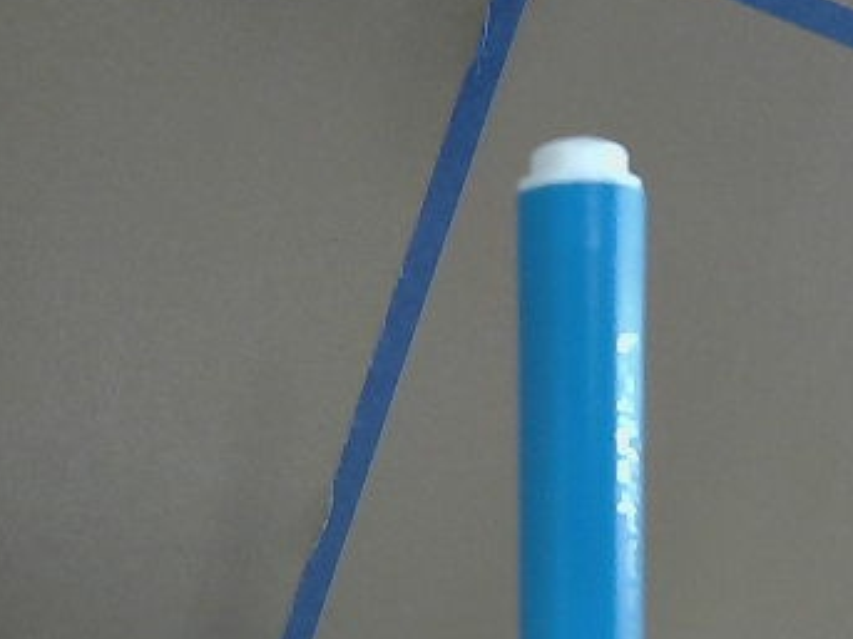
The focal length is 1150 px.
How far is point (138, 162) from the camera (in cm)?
31.7
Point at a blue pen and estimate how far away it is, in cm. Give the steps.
Position in the image: (580, 202)
Endpoints: (521, 576), (640, 576)
Apparent span = 640 - 521 = 119 px
True span ≈ 1.4 cm
Distance from the camera = focal length × true span / apparent span = 1150 × 1.4 / 119 = 13.5 cm
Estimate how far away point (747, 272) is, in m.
0.376
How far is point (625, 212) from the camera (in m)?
0.126
